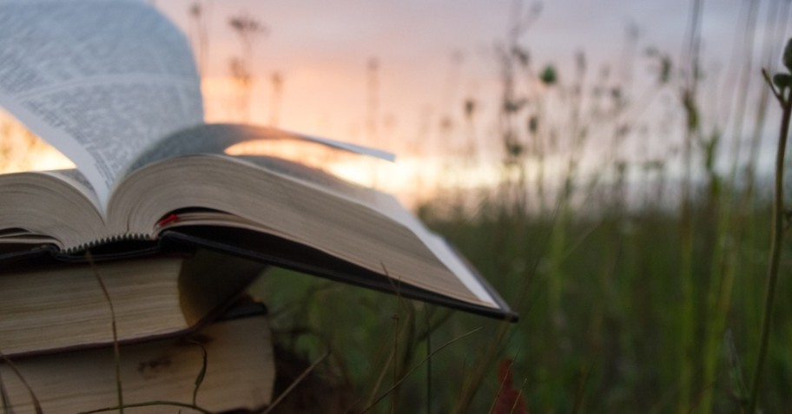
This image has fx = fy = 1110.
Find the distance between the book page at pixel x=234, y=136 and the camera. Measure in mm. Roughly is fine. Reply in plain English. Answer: 519 mm from the camera.
